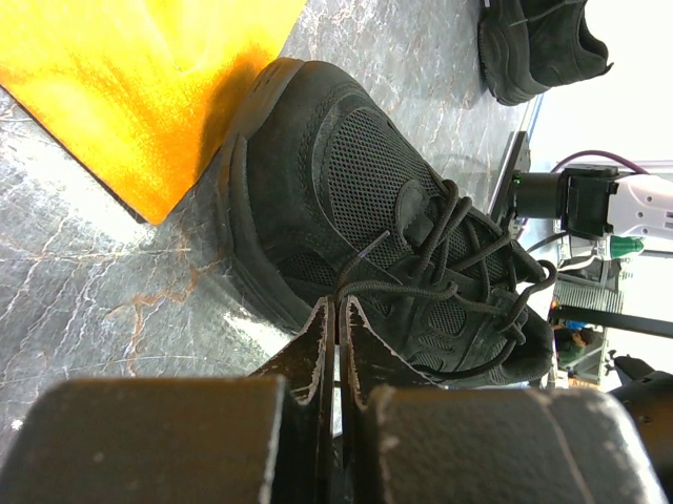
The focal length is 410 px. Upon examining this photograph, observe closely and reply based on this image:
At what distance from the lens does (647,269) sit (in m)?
2.699

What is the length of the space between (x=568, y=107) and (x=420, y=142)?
70.1 cm

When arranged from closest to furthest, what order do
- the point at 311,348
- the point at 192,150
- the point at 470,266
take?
the point at 311,348
the point at 192,150
the point at 470,266

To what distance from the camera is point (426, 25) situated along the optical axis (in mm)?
328

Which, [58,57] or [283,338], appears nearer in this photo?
[58,57]

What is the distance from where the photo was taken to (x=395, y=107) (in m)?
0.303

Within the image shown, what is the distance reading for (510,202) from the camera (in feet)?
1.797

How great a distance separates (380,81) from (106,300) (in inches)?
8.65

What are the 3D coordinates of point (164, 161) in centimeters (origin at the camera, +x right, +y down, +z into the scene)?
(-6.8, -3.5, 15.8)

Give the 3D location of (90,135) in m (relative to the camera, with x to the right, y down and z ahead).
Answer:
(-0.083, -0.039, 0.135)

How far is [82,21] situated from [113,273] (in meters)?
0.081

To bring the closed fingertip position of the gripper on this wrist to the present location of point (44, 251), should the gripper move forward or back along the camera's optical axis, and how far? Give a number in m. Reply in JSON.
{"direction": "back", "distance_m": 0.018}

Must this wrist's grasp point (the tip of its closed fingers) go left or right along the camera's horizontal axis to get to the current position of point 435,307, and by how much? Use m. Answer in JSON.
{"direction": "right", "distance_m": 0.048}

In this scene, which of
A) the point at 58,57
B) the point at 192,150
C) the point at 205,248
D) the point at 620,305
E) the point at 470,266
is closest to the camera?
the point at 58,57

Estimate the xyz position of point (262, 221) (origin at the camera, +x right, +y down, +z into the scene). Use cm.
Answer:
(-3.1, -1.2, 15.8)

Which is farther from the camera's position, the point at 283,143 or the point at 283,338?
the point at 283,338

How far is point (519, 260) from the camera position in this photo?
21.4cm

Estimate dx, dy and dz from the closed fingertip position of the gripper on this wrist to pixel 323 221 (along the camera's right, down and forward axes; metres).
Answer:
(-0.006, -0.031, 0.009)

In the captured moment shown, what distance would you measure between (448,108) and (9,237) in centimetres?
35.2

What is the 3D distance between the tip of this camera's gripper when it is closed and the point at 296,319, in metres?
0.060

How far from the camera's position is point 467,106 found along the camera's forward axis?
0.421 meters

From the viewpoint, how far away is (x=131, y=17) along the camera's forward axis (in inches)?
4.81

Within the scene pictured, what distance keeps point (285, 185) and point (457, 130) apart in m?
0.307

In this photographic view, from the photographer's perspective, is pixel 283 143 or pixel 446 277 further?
pixel 446 277

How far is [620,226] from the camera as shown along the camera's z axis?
1.494 feet

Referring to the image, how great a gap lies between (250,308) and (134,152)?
9.2cm

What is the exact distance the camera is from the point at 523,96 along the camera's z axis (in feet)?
1.469
